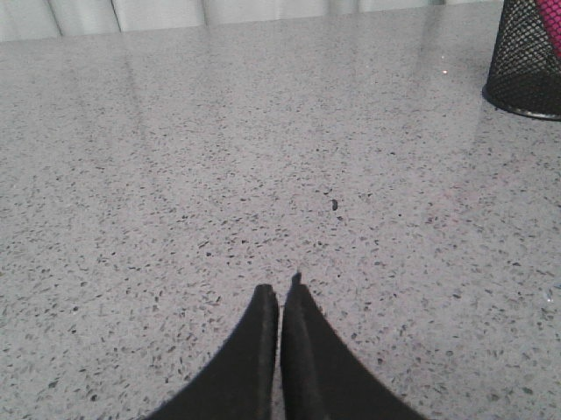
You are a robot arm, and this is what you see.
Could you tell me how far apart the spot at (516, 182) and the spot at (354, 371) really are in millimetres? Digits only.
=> 197
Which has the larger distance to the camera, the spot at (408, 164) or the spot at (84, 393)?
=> spot at (408, 164)
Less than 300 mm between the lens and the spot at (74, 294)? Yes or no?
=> Yes.
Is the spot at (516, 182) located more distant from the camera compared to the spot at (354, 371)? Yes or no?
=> Yes.
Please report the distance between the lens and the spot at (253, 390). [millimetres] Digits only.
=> 67
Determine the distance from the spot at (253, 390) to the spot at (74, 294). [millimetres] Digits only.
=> 144
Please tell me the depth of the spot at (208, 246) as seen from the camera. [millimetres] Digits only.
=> 204
